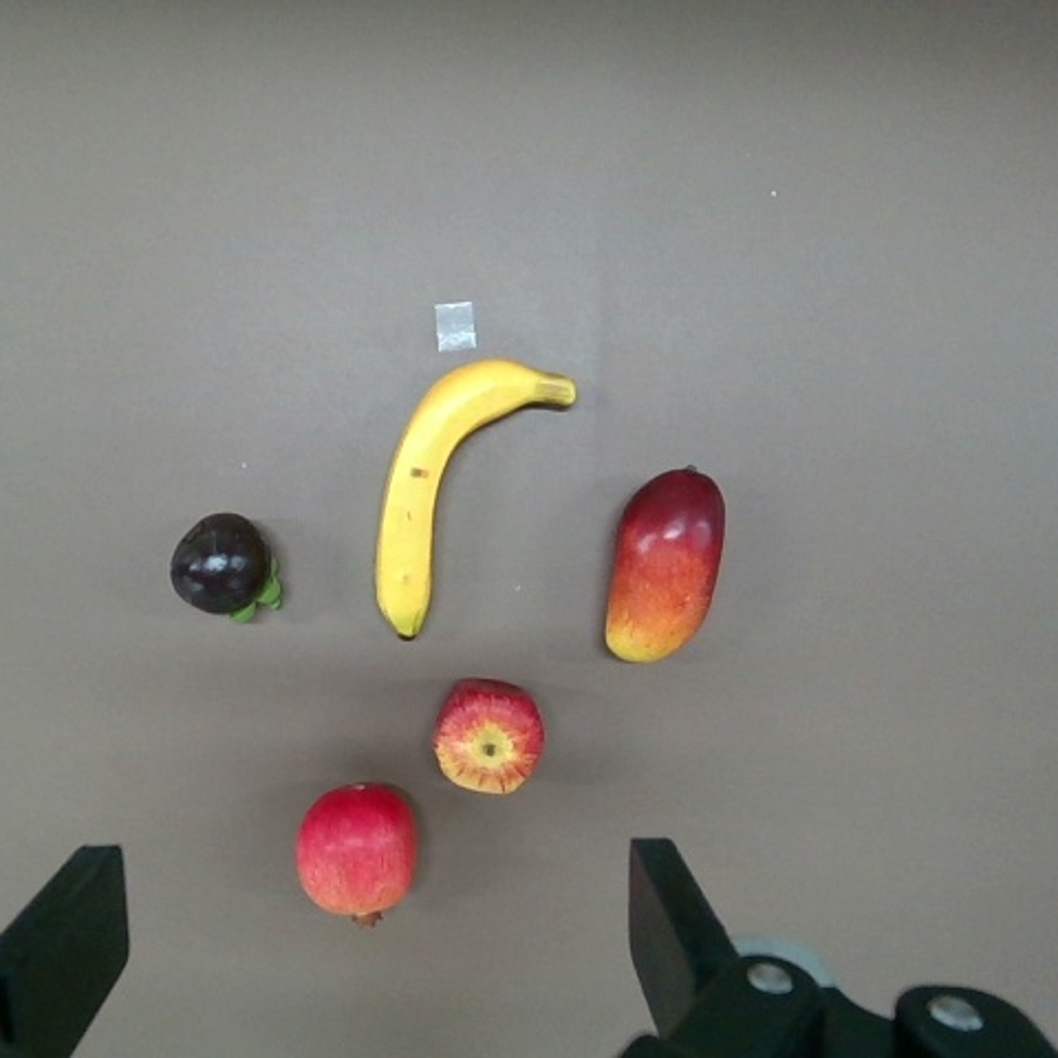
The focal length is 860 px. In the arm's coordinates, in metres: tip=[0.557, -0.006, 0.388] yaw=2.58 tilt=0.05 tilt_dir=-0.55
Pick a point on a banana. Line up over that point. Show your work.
Banana: pixel (481, 391)
Going straight down, the gripper lands at: (449, 580)
Gap right in the image ≈ 0.023 m
Gap up in the image ≈ 0.118 m
Image right, in the arm's axes = (cos(yaw), sin(yaw)) = (cos(2.58), sin(2.58)) = (-0.846, 0.533)
Image up, in the arm's axes = (-sin(yaw), cos(yaw)) = (-0.533, -0.846)
Move = gap right × image right + gap up × image up = 0.023 × (-0.846, 0.533) + 0.118 × (-0.533, -0.846) = (-0.082, -0.088) m
New position = tip + move = (0.557, -0.006) + (-0.082, -0.088) = (0.475, -0.094) m
Distance to move = √((-0.082)² + (-0.088)²) = 0.120 m
Lined up to begin with (within 0.02 m)? 0.120 ≥ 0.02, so no
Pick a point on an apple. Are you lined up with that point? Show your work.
Apple: pixel (490, 726)
Going straight down, the gripper lands at: (449, 580)
Gap right in the image ≈ 0.025 m
Gap up in the image ≈ -0.079 m
Image right, in the arm's axes = (cos(yaw), sin(yaw)) = (cos(2.58), sin(2.58)) = (-0.846, 0.533)
Image up, in the arm's axes = (-sin(yaw), cos(yaw)) = (-0.533, -0.846)
Move = gap right × image right + gap up × image up = 0.025 × (-0.846, 0.533) + (-0.079) × (-0.533, -0.846) = (0.021, 0.080) m
New position = tip + move = (0.557, -0.006) + (0.021, 0.080) = (0.578, 0.074) m
Distance to move = √(0.021² + 0.080²) = 0.083 m
Lined up (within 0.02 m)? 0.083 ≥ 0.02, so no
